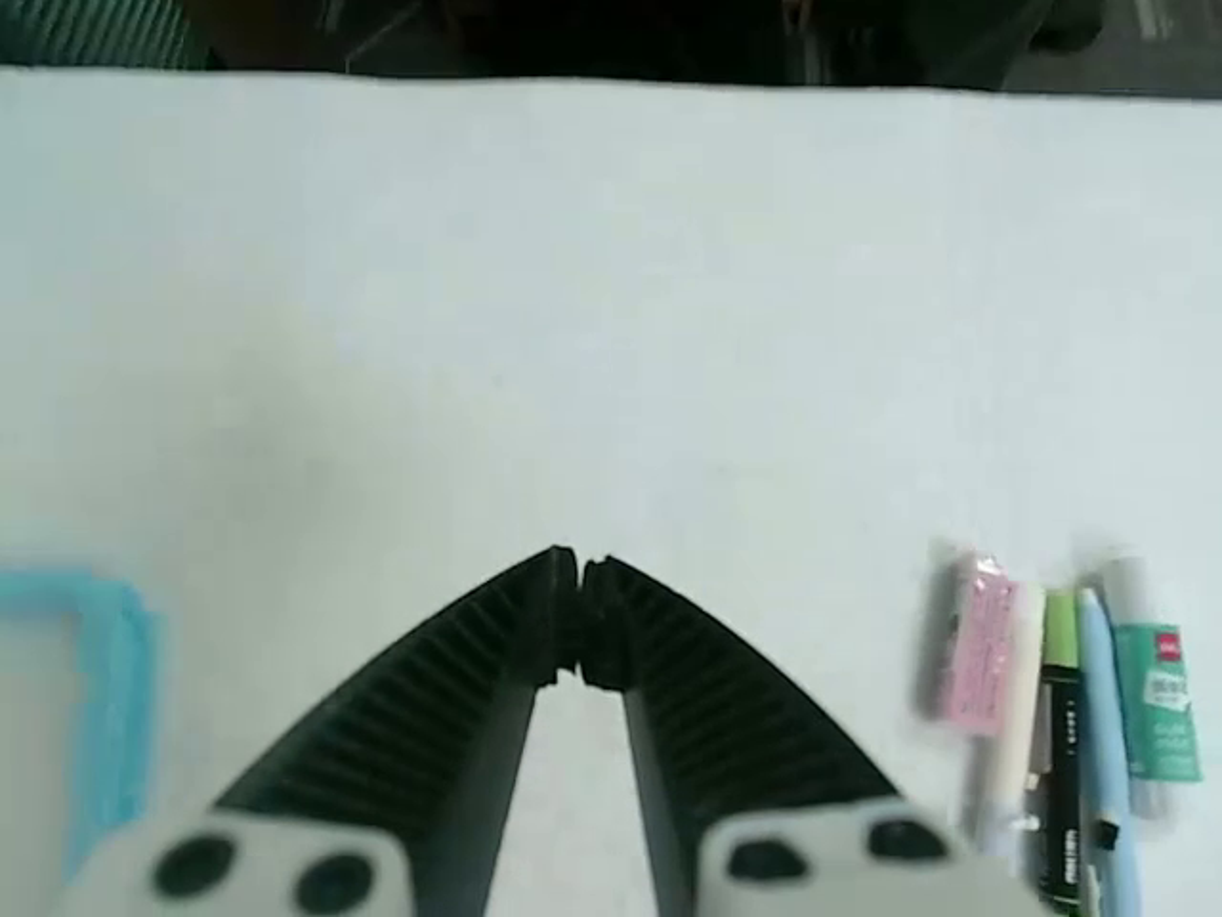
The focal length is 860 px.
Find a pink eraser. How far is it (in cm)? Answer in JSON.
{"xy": [978, 654], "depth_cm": 29.6}
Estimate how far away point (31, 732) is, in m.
0.307
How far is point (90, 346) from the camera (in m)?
0.353
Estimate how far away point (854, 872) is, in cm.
7.3
